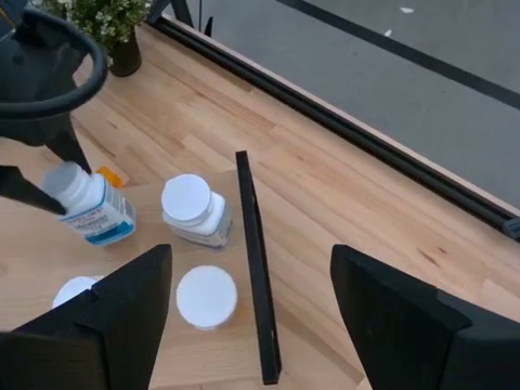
Q: What's the end-to-end length of the white bottle @ (x=101, y=215), in metres? Leave out the unit.
A: 0.089
Q: How wide is the white bottle @ (x=101, y=215), so I know how far to open the claw, in metres? Leave out the unit.
A: 0.051
Q: What depth would a depth sensor at the camera report for the white bottle @ (x=101, y=215), in metres? Leave out the unit.
A: 0.307
